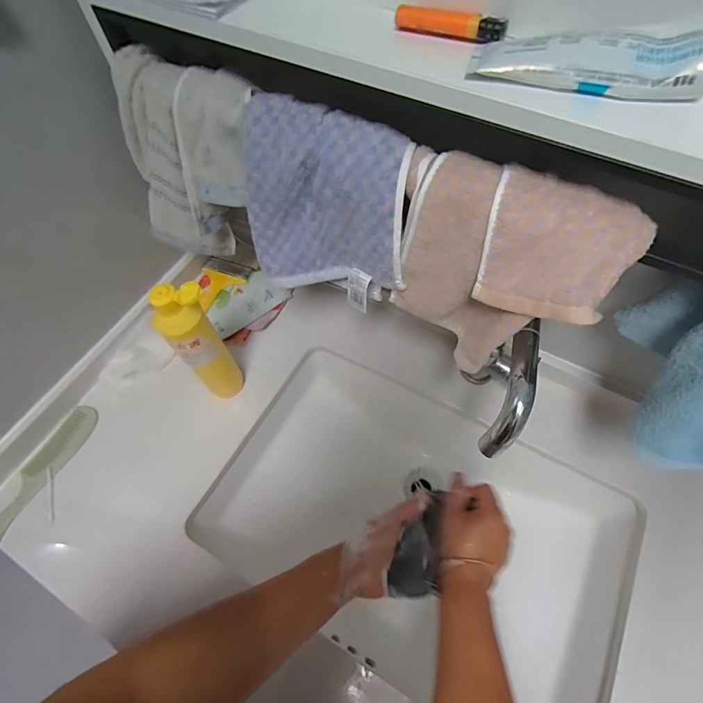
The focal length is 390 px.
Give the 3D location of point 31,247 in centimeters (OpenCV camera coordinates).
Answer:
(-42.7, -13.9, 52.0)

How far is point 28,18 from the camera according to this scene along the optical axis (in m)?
0.372

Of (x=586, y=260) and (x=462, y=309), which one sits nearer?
(x=586, y=260)

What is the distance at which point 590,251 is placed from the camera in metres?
0.280

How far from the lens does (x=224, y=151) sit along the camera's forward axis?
0.383 m

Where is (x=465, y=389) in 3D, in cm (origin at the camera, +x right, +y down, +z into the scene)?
(17.7, 5.9, 60.5)

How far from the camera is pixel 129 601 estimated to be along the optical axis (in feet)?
1.851

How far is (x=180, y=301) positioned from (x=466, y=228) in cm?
28.2

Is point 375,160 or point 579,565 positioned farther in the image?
point 579,565

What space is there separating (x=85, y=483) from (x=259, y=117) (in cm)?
53.6

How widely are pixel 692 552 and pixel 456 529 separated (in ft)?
1.362

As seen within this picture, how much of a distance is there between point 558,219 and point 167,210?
44.4 cm

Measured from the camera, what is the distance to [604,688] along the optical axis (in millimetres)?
434

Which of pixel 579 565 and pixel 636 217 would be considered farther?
pixel 579 565

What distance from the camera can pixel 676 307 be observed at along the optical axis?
0.333m

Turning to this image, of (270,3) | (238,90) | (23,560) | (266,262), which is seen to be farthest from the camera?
(23,560)

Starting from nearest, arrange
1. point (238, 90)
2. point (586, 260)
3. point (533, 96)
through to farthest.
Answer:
point (533, 96) → point (586, 260) → point (238, 90)

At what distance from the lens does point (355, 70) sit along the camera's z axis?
0.294m

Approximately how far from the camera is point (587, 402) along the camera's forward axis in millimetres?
552

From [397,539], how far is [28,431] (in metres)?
0.520

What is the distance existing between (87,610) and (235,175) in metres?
0.612

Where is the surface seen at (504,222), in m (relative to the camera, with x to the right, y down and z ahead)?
(0.119, -0.100, 0.303)

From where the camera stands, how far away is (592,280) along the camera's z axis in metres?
0.291
